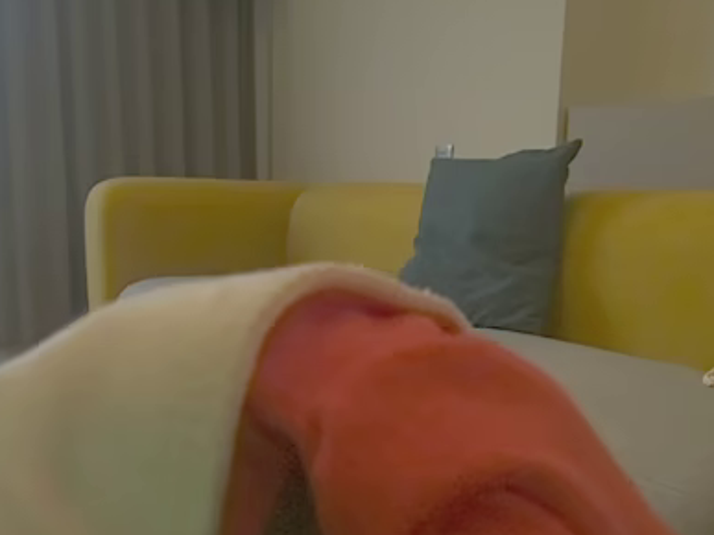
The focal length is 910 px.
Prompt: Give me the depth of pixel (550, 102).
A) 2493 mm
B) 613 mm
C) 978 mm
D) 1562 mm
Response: A

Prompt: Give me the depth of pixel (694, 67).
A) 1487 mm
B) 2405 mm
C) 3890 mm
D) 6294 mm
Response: B

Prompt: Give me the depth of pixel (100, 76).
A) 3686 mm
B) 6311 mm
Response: A

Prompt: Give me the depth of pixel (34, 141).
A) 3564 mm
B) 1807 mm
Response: A

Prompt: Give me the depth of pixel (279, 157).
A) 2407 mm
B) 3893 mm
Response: B

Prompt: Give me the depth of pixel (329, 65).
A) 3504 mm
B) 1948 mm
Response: A

